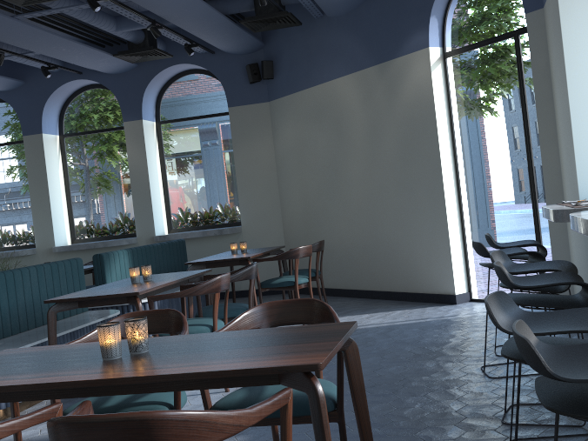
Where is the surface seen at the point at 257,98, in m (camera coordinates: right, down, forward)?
(-0.50, -1.70, 10.76)

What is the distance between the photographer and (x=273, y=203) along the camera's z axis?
35.3ft

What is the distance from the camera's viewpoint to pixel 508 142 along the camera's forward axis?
741 cm

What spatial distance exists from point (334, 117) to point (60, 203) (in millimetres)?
4783

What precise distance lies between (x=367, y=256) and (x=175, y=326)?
5.78 meters

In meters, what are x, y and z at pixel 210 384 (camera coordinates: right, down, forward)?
(-0.26, 0.51, 2.40)

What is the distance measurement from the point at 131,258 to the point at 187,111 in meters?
3.92

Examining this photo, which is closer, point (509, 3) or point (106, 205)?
point (509, 3)

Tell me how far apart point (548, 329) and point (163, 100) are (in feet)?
32.4

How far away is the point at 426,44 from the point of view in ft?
26.0

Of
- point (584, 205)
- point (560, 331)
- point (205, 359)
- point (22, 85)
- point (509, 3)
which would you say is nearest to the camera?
point (560, 331)

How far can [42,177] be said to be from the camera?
1155 centimetres

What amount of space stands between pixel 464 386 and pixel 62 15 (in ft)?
23.2

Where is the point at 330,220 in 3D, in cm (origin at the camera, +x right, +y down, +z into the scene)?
(46, 0, 976)

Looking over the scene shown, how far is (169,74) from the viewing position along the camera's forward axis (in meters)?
11.3

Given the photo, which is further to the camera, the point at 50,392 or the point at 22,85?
the point at 22,85

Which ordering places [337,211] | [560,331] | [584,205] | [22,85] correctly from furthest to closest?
[22,85]
[337,211]
[584,205]
[560,331]

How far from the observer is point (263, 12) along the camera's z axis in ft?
29.6

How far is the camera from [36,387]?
2359 millimetres

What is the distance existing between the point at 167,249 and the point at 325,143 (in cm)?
235

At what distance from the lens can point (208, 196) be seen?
453 inches

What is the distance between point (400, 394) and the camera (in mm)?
4649
